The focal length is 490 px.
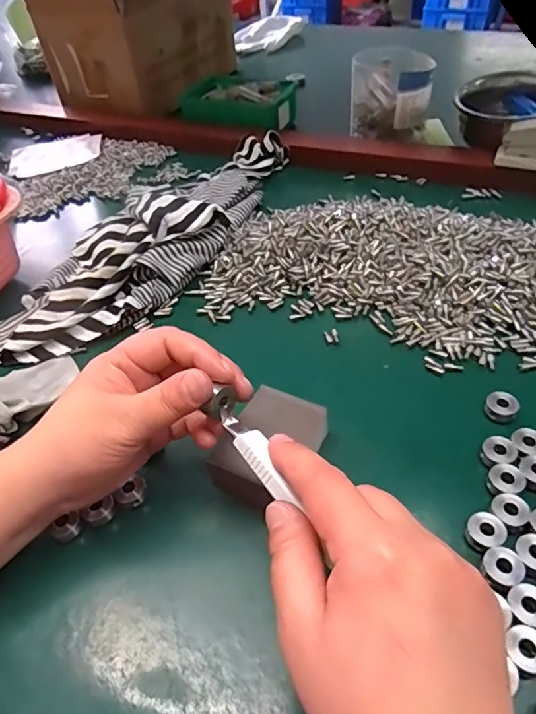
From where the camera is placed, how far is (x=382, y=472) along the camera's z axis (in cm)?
31.3

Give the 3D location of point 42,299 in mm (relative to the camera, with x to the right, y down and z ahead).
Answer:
(-198, -51, 433)

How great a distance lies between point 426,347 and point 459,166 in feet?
0.914

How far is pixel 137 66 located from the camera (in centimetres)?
68.9

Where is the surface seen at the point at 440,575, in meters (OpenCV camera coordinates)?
(0.058, 0.074, 0.167)

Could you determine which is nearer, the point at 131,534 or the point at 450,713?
the point at 450,713

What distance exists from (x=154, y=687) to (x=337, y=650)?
12.4 centimetres

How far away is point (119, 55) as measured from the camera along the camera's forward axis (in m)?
0.673

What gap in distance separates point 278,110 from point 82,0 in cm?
29.0

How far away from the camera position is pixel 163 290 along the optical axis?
1.424 ft

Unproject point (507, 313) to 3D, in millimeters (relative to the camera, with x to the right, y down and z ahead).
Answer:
(189, -35, 390)

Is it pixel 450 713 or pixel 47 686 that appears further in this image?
pixel 47 686

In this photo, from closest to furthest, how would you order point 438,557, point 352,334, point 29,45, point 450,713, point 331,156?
point 450,713
point 438,557
point 352,334
point 331,156
point 29,45

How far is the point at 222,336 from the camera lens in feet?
1.350

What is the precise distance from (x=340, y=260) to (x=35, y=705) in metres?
0.371

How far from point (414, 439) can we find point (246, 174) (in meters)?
0.377

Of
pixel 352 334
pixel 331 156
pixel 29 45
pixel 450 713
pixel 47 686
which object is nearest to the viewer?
pixel 450 713

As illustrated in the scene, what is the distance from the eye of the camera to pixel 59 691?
234 millimetres

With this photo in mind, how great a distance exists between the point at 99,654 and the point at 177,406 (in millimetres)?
129

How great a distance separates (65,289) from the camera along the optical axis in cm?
43.2

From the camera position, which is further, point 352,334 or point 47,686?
point 352,334

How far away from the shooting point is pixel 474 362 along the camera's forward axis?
367 millimetres

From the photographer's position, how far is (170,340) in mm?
263
